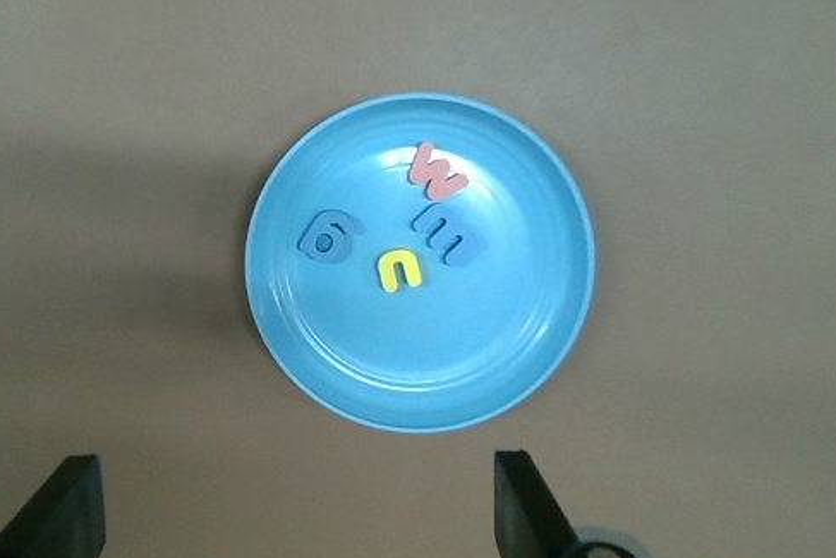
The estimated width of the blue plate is 7.7 in.
